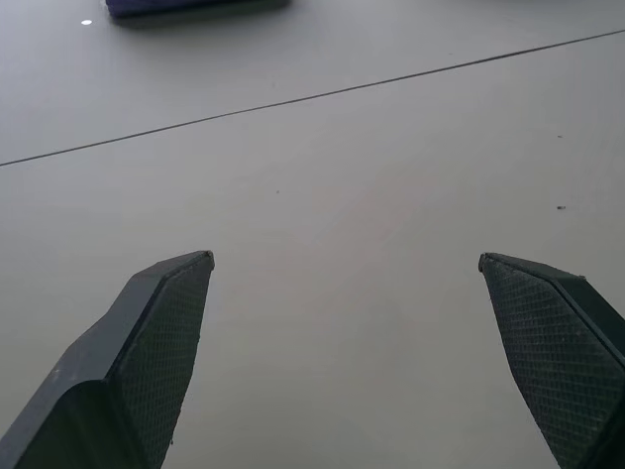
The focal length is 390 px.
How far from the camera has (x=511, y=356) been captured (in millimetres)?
87

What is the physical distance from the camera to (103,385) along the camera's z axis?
2.14 inches

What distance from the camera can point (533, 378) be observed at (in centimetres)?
7.8

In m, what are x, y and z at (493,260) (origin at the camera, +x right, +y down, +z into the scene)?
(0.046, 0.007, 0.099)

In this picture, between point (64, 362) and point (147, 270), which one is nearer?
point (64, 362)

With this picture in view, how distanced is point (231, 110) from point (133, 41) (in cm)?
10.0

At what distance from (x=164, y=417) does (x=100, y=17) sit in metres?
0.295

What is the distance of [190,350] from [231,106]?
0.520ft

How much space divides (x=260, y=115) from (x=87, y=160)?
8.8cm

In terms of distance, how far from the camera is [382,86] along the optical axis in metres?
0.231

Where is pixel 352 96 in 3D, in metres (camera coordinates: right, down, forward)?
(0.023, -0.079, 0.223)

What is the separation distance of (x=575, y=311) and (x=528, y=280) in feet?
0.049

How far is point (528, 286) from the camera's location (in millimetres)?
81

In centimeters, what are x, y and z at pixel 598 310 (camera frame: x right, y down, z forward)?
(4.9, 1.3, 6.6)

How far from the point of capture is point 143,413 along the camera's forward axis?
0.062m

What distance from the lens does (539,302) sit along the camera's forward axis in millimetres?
76

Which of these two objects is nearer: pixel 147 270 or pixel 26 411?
pixel 26 411

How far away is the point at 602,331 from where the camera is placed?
2.42 inches

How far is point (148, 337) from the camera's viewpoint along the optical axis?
0.063 m
